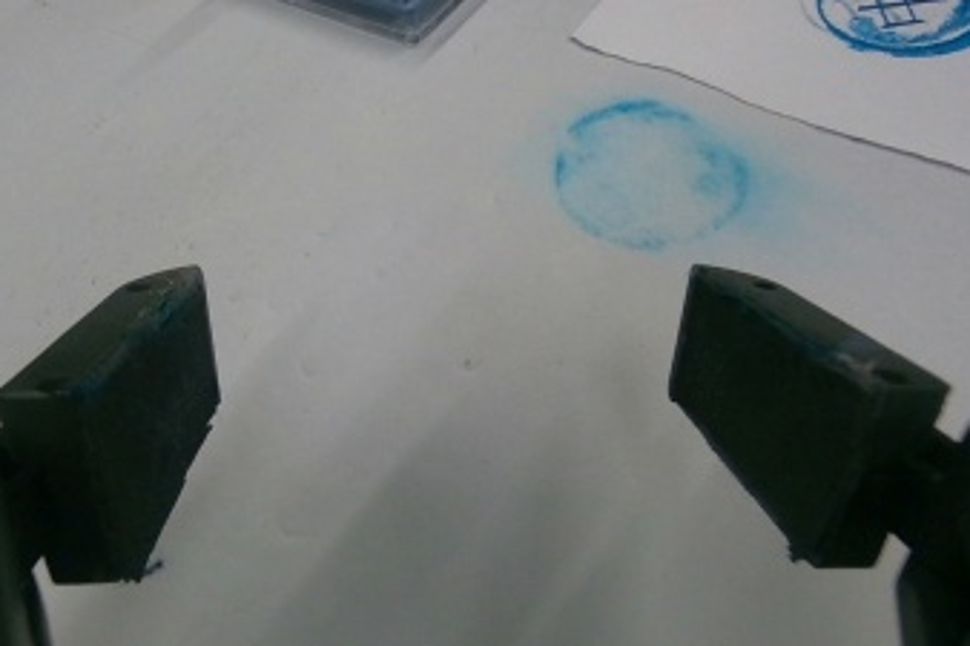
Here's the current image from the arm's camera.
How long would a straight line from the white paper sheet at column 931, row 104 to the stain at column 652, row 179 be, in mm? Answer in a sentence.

Measured in 3D, the distance from the white paper sheet at column 931, row 104 to the stain at column 652, row 179 is 69 millimetres.

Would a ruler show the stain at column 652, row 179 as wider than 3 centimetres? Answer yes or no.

yes

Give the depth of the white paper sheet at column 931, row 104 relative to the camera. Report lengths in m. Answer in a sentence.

The depth of the white paper sheet at column 931, row 104 is 0.150 metres.

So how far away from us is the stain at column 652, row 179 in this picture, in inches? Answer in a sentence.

From where the picture was taken, the stain at column 652, row 179 is about 6.0 inches away.

